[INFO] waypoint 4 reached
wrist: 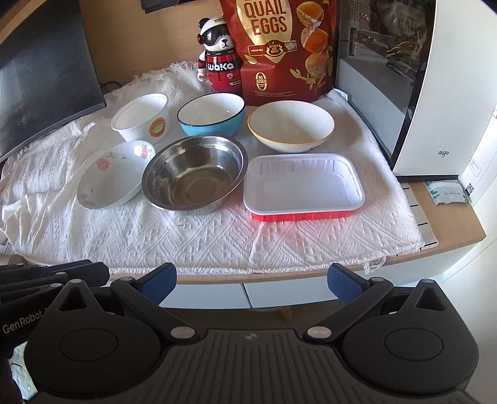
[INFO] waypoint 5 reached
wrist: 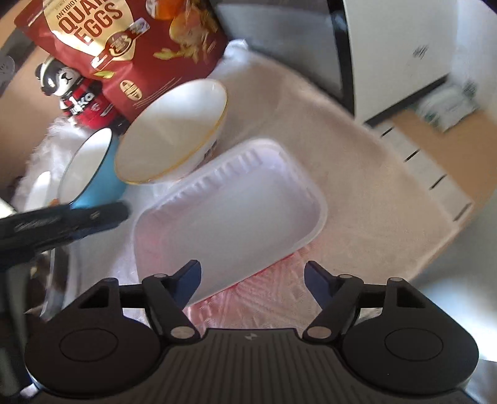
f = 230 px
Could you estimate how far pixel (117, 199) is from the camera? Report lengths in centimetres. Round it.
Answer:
30 cm
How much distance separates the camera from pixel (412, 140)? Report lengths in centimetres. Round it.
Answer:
20 cm
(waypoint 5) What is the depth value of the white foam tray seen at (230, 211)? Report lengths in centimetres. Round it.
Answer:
23 cm
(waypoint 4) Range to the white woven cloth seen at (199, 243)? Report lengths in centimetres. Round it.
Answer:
32 cm
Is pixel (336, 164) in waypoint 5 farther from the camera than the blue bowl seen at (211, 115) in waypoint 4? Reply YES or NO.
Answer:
NO
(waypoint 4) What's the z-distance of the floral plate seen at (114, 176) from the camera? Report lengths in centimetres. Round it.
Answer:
43 cm
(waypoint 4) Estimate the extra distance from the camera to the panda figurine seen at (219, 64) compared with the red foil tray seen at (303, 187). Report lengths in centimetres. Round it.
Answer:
9 cm
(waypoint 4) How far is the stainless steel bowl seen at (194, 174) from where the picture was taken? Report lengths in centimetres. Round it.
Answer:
41 cm
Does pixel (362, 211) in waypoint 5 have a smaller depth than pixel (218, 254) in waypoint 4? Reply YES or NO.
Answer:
YES
